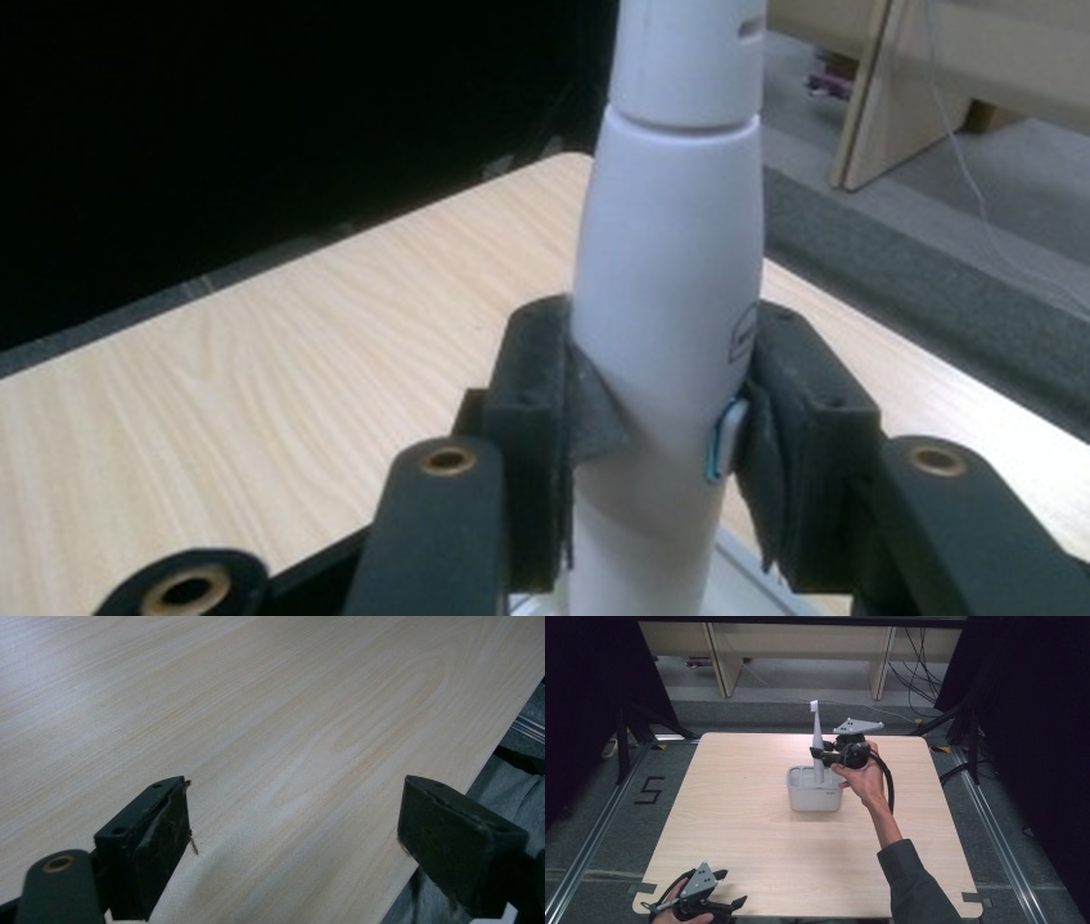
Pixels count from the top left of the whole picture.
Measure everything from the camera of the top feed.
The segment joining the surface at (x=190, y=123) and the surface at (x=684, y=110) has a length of 56.0 cm.
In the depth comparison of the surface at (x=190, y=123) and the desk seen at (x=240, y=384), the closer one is the desk seen at (x=240, y=384).
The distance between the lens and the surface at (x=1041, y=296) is 137.4 cm.
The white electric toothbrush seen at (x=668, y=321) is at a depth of 8.3 cm.
